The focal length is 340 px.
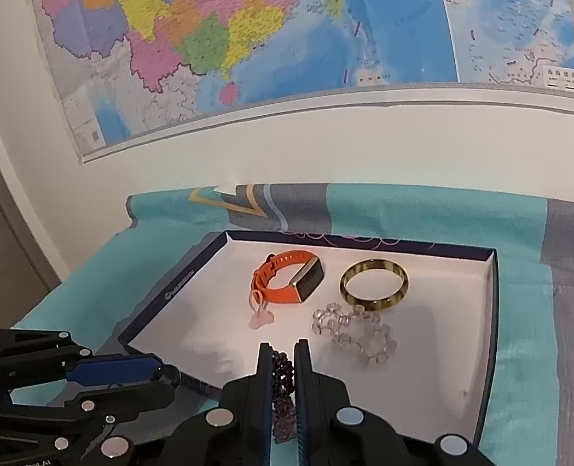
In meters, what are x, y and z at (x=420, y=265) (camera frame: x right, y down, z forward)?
(0.122, 0.028, 0.288)

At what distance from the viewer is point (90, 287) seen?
1.418 feet

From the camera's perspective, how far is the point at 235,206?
0.485 meters

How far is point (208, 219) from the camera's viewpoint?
0.522 metres

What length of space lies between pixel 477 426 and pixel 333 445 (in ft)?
0.424

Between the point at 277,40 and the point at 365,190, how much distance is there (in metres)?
0.201

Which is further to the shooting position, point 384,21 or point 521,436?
point 384,21

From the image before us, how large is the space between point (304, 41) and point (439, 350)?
32.5cm

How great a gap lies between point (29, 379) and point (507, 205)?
42.3 cm

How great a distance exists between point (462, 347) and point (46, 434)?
0.865 ft

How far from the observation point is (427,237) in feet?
1.136

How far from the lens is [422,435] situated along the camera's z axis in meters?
0.165

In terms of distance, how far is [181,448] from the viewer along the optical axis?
0.060m

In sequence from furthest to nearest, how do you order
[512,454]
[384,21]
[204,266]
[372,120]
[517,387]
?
1. [204,266]
2. [372,120]
3. [384,21]
4. [517,387]
5. [512,454]

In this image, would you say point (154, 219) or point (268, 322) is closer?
point (268, 322)

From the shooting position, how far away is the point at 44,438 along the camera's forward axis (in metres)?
0.097

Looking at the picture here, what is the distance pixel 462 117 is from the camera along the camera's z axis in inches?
11.29

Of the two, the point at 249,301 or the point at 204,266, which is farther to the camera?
the point at 204,266

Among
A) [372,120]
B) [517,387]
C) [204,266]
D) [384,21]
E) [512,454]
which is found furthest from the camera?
[204,266]

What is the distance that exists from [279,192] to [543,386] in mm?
363

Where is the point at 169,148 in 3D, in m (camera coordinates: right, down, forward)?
(-0.193, -0.144, 0.521)

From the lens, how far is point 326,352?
243 millimetres

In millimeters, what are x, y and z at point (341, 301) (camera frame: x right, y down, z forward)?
(48, 59, 285)
